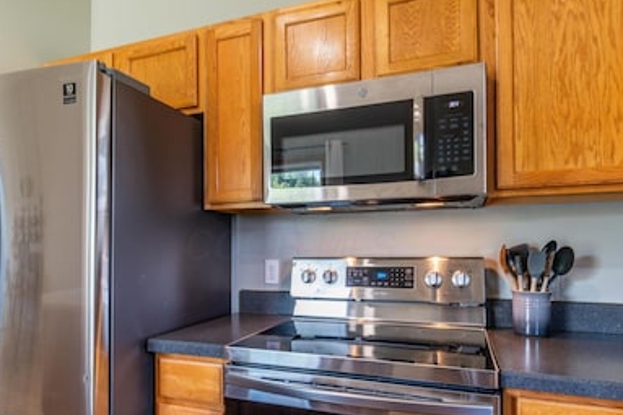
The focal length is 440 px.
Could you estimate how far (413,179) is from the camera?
1.49 meters

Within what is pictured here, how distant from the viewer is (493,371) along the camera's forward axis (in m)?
1.11

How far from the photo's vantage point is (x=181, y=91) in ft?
6.32

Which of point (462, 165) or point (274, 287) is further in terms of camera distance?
point (274, 287)

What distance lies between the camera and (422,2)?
5.30 feet

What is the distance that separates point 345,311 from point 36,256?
116 cm

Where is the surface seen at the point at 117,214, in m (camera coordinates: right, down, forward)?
(-0.63, 0.03, 1.39)

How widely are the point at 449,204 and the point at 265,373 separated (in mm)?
887

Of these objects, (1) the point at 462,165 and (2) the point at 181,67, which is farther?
(2) the point at 181,67

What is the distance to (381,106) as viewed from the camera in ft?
5.11

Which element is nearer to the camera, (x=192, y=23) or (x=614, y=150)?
(x=614, y=150)

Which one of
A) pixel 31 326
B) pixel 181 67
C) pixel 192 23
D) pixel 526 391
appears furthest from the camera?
pixel 192 23

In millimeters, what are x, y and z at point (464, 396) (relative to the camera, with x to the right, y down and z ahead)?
(394, 493, 1116)

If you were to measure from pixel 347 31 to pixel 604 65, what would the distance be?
84 cm

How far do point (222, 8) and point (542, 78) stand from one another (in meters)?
1.61

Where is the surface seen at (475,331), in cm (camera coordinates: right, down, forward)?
(61, 47, 163)

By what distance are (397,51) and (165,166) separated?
95cm

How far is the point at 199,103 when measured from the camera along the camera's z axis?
74.6 inches

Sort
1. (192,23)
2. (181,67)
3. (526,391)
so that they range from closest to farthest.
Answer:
1. (526,391)
2. (181,67)
3. (192,23)

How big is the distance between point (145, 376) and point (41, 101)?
975 mm

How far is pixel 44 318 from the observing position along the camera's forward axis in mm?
1323

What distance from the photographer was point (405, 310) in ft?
5.72

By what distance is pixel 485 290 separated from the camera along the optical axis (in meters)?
1.69
